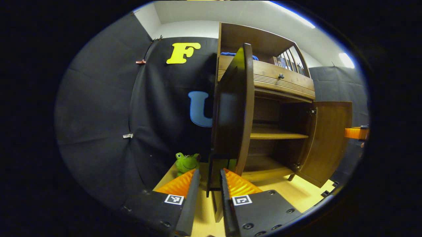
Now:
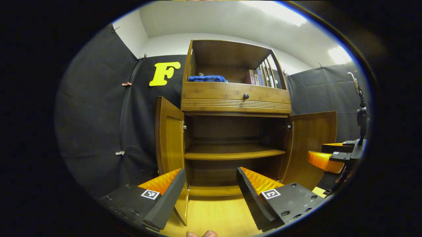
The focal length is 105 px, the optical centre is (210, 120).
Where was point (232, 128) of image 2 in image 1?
[255, 111]
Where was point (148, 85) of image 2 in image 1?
[165, 63]
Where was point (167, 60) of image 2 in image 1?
[186, 41]
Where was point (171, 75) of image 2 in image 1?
[190, 55]
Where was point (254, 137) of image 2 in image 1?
[274, 122]
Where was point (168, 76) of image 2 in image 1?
[188, 55]
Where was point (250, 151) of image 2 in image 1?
[277, 133]
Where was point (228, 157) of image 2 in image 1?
[261, 136]
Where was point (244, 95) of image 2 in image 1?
[279, 75]
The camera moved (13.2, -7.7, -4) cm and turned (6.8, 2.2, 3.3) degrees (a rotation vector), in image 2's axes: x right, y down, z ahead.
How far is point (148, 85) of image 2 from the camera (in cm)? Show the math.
In image 1: (165, 63)
Lens distortion: too large to triangulate
Depth by eye ≈ 82.6 cm
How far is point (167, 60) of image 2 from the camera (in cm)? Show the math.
In image 1: (186, 41)
Lens distortion: too large to triangulate
Depth by eye ≈ 88.7 cm
